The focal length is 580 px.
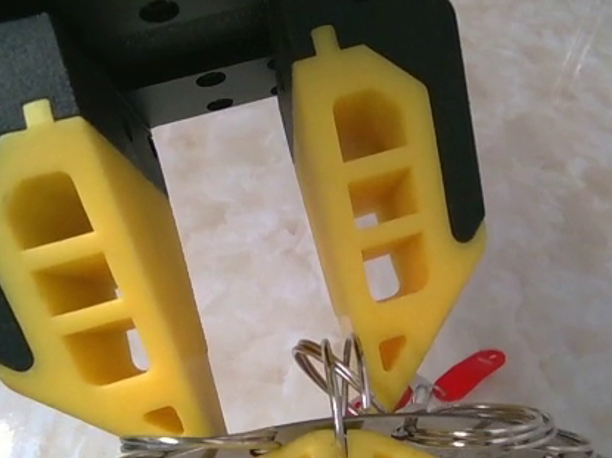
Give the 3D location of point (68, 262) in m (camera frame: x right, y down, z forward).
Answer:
(-0.036, 0.005, 0.089)

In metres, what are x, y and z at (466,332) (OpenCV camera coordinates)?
(0.097, 0.062, 0.343)

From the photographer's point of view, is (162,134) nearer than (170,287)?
No

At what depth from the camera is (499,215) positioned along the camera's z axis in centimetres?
40.6

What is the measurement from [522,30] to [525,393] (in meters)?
0.394

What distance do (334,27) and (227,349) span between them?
0.881 feet

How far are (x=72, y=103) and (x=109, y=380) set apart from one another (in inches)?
1.77

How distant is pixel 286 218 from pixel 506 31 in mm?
329

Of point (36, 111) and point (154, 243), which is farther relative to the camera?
point (154, 243)

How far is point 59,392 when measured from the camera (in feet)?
0.302

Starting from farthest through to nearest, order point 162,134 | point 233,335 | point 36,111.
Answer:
1. point 162,134
2. point 233,335
3. point 36,111

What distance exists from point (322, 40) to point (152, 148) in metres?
0.069

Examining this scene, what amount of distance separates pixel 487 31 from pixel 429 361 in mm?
372

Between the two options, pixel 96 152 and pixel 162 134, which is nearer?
pixel 96 152

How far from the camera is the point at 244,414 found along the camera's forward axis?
1.011ft

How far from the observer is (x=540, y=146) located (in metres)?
0.456

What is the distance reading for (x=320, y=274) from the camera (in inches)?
14.46

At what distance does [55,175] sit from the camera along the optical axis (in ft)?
0.287

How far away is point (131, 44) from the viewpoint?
0.111 metres

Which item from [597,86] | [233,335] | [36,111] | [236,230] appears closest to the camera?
[36,111]

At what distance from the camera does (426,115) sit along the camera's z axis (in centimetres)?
9.1

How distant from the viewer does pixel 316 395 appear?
12.42 inches

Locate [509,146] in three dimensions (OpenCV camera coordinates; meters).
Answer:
(0.162, -0.066, 0.453)
